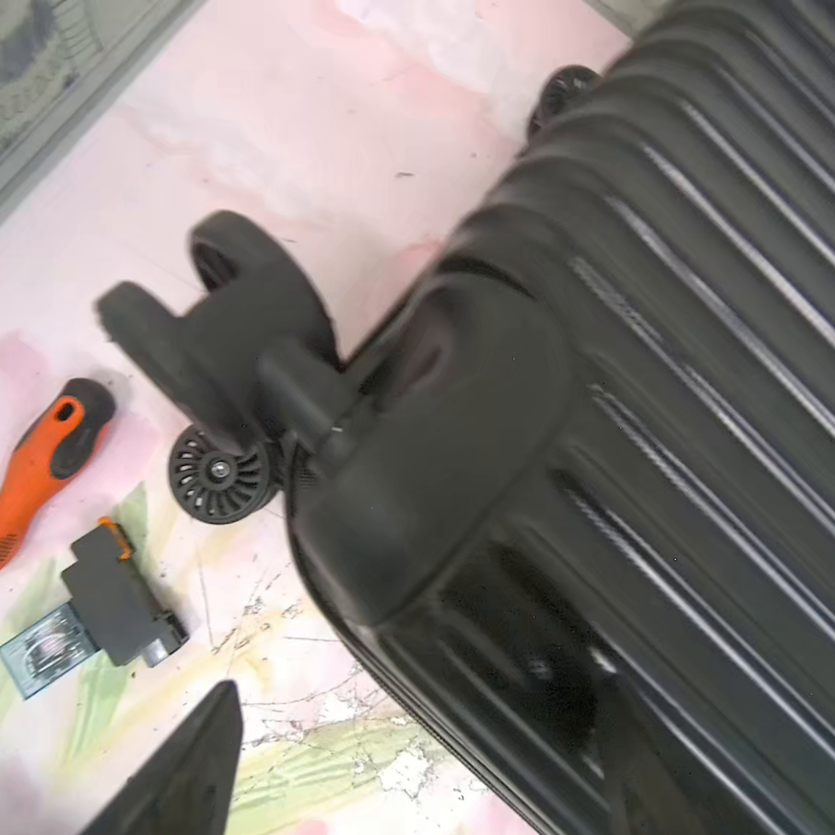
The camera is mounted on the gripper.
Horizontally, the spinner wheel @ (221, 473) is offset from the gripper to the left.
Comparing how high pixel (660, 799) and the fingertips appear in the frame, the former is lower.
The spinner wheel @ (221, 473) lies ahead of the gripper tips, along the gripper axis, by 16.7 cm.
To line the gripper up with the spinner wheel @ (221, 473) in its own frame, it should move 10.8 cm left and 5.4 cm down.
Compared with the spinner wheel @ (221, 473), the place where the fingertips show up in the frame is lower.
